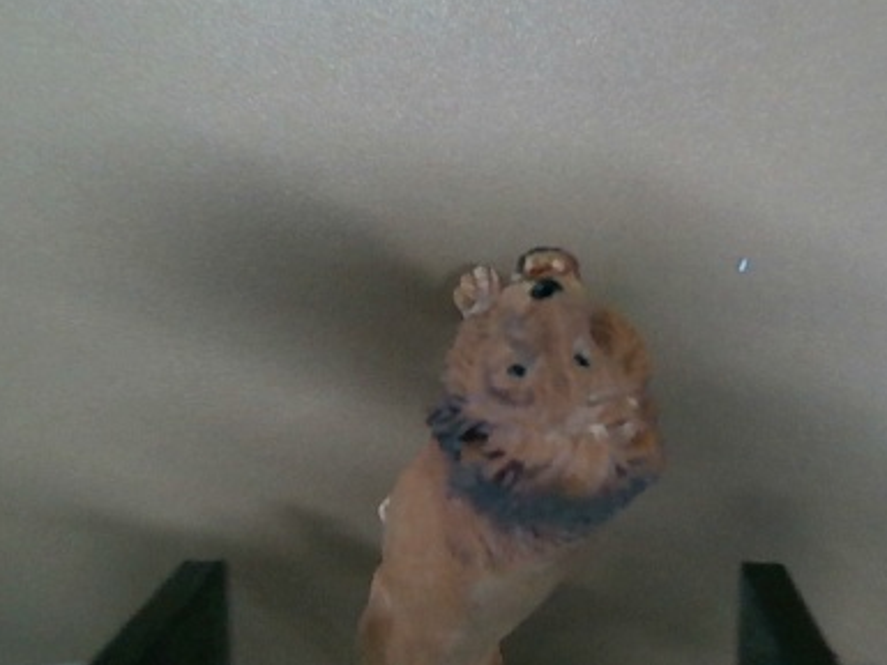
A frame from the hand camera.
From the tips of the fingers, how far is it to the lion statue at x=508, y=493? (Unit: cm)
5.1 cm.
